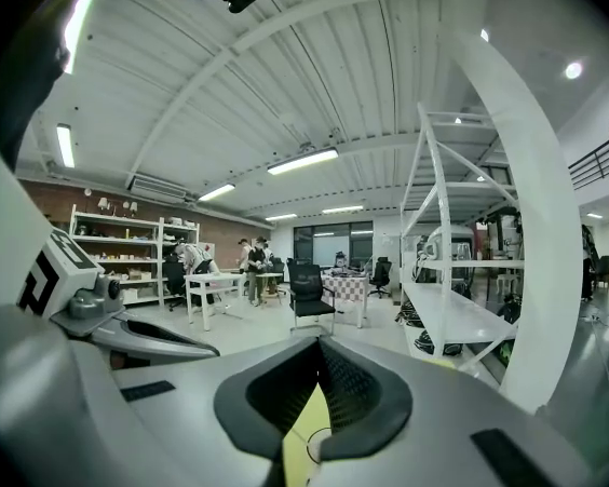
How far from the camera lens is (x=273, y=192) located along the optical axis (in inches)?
168.79

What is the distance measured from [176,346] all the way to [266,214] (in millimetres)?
5165

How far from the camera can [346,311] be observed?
9.632 feet

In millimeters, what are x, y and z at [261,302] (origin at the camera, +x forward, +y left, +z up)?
(3585, 998, -1355)

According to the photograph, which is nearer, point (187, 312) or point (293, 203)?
point (187, 312)

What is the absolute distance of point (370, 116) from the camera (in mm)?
1753

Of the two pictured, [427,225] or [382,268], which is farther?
[382,268]

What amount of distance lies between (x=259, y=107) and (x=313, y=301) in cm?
263.7

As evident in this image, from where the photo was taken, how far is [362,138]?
87.52 inches

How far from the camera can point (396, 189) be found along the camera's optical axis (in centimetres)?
368.8

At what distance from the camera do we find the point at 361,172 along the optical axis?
10.508ft

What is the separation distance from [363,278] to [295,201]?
10.969 ft

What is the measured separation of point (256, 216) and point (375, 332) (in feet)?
15.111

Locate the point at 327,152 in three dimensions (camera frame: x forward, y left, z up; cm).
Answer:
(210.1, -30.2, 125.5)

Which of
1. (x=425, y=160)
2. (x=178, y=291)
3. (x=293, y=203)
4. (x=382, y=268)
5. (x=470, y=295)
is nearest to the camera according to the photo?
(x=425, y=160)

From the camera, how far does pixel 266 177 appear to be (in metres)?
3.539

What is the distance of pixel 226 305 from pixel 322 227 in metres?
3.247

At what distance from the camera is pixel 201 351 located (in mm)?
106

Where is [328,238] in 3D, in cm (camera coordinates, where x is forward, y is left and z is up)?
(469.4, -70.1, 16.0)

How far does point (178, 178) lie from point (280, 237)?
3.086m

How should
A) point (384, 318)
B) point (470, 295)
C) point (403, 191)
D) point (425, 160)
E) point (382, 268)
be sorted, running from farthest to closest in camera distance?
point (382, 268), point (403, 191), point (384, 318), point (470, 295), point (425, 160)

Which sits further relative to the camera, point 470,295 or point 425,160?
point 470,295

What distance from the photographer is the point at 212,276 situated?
2358 millimetres
